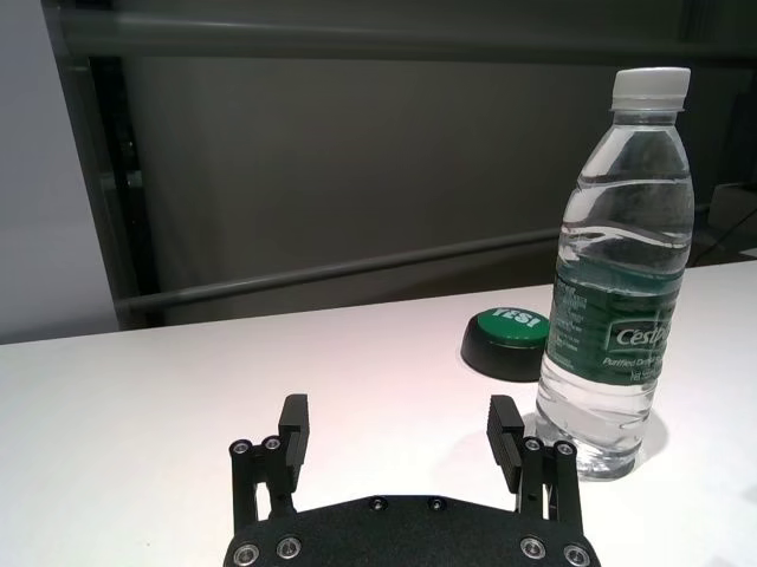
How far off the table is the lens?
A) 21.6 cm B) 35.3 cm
A
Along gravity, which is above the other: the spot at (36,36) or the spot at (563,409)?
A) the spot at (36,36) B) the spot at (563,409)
A
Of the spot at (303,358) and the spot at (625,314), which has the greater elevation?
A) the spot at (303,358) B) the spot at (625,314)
B
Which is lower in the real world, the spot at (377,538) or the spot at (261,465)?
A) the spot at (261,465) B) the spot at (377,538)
A
